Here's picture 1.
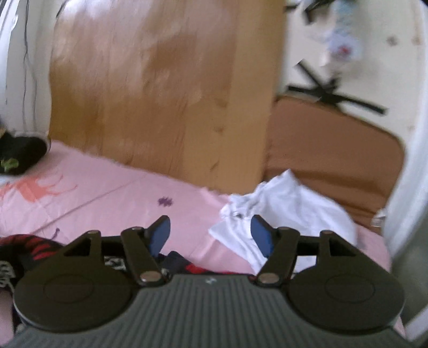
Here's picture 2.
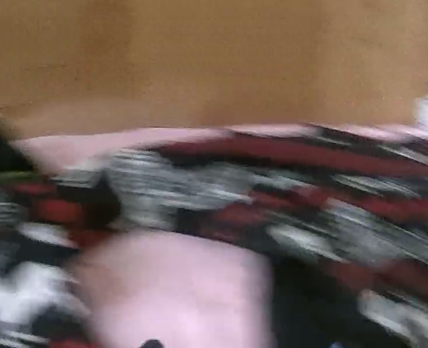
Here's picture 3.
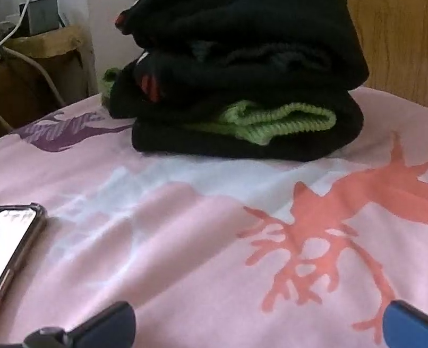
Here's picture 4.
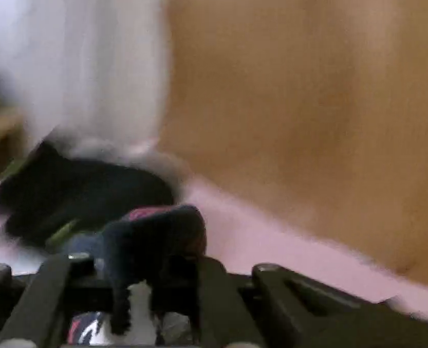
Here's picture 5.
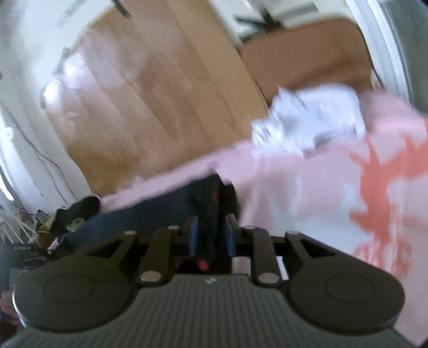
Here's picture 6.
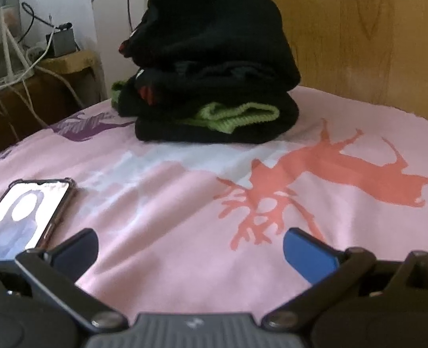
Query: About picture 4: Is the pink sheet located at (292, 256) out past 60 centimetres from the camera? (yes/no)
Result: no
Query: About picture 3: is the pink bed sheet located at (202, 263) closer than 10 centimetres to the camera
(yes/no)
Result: no
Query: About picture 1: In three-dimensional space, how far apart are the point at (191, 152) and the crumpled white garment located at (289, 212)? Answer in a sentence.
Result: In the real scene, the point at (191, 152) and the crumpled white garment located at (289, 212) are separated by 22.7 centimetres, point to point.
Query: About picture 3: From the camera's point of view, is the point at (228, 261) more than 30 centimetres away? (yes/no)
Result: no
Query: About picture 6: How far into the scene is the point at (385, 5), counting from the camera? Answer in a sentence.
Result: The point at (385, 5) appears at a camera distance of 34.4 centimetres.
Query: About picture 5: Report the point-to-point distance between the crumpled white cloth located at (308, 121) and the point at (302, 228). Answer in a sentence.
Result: Going straight from the crumpled white cloth located at (308, 121) to the point at (302, 228) covers 22.1 centimetres.
